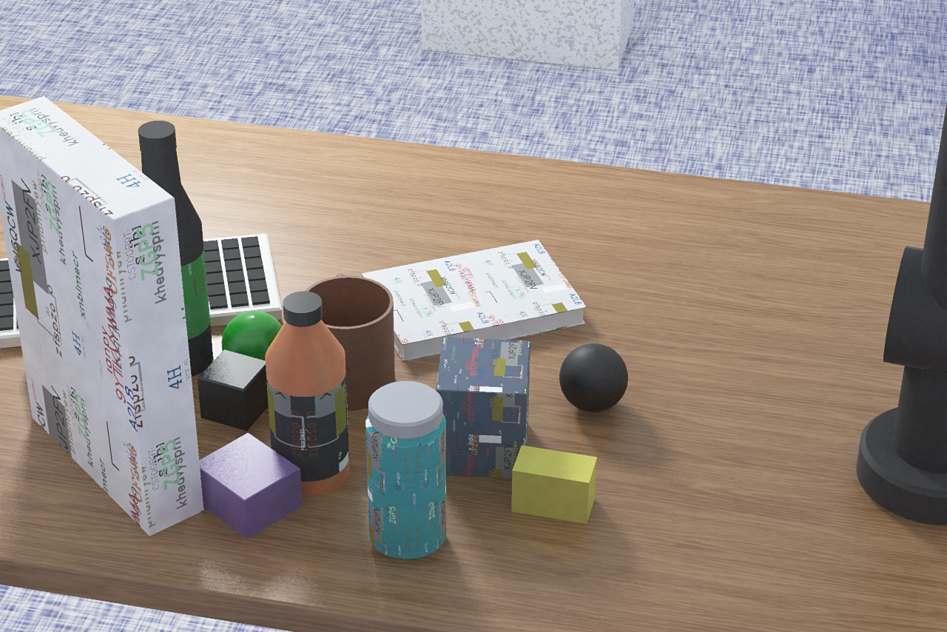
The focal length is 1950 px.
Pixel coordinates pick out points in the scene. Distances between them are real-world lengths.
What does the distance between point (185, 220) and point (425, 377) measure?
25.1cm

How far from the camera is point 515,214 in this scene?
192.2 centimetres

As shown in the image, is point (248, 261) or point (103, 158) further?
point (248, 261)

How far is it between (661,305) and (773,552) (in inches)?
13.54

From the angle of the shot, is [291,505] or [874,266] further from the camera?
[874,266]

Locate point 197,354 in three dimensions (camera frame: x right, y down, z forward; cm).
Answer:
(-23.9, 3.3, 169.0)

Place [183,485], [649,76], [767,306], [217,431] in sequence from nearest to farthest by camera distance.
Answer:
[183,485] < [217,431] < [767,306] < [649,76]

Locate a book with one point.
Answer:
[479, 298]

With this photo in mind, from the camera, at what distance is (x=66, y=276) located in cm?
146.7

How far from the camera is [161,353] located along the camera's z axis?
1.445 m

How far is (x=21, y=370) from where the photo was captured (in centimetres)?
170.4

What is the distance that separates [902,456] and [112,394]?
623 mm

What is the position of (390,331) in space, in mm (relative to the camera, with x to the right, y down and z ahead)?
(-70, 13, 1644)

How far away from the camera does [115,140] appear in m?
2.037

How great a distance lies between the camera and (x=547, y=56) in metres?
4.097

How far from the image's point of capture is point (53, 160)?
1.425 m

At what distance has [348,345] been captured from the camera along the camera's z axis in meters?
1.621

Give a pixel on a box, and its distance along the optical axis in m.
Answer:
(100, 311), 1.438 m

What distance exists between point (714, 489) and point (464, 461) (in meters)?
0.204
